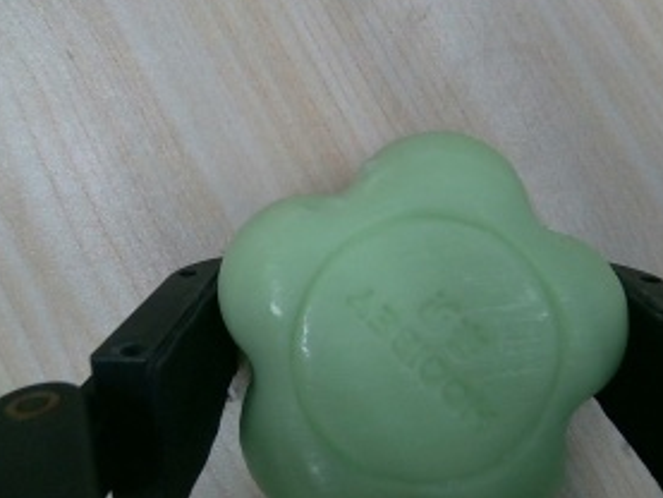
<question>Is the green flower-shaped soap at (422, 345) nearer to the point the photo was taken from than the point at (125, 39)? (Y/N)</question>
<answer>Y</answer>
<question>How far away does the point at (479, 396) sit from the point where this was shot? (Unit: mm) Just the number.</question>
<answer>65</answer>
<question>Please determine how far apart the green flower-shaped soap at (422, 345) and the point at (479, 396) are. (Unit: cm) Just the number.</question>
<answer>1.0</answer>
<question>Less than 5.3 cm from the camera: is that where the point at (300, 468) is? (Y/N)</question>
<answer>N</answer>
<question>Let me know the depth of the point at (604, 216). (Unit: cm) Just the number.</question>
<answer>11.0</answer>
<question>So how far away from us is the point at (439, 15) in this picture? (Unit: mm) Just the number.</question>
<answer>110</answer>
